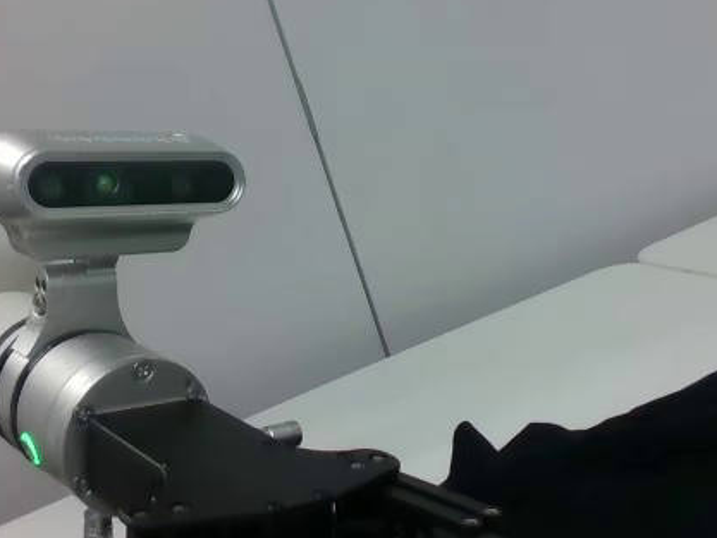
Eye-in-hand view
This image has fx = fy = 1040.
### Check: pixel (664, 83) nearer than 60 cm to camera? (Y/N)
N.

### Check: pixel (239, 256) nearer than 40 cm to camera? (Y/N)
N.

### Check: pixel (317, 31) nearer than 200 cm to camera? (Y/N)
Y.

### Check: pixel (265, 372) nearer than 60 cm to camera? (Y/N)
N.

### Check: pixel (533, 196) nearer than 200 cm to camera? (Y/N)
Y.

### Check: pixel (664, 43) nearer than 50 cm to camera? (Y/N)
N.

